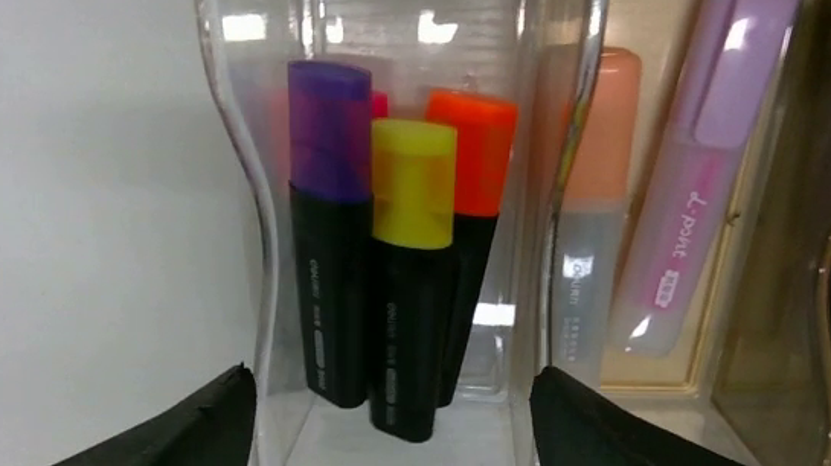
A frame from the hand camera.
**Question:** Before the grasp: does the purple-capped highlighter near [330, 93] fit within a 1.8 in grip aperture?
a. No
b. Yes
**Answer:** b.

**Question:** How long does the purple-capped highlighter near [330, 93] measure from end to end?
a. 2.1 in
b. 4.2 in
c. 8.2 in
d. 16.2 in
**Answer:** b.

